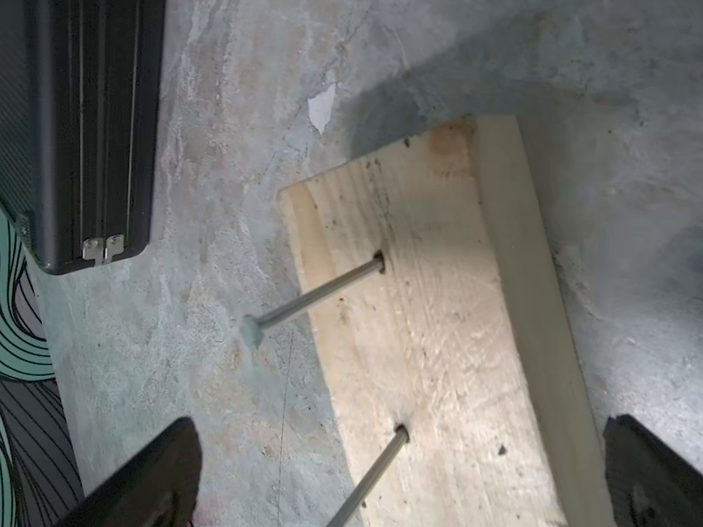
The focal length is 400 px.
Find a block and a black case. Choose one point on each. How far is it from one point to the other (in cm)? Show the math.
Block: at (451, 353), depth ~ 11.3 cm
Black case: at (45, 61), depth ~ 21.0 cm
Difference in the image plane ~ 22.6 cm
Depth difference = 21.0 - 11.3 = 9.7 cm
Distance = sqrt(difference in the image plane**2 + depth difference**2) = sqrt(22.6**2 + 9.7**2) = 24.6 cm
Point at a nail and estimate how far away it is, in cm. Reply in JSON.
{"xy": [360, 491], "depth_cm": 11.9}
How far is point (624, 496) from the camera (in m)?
0.090
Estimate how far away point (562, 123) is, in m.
0.125
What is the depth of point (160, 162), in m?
0.271
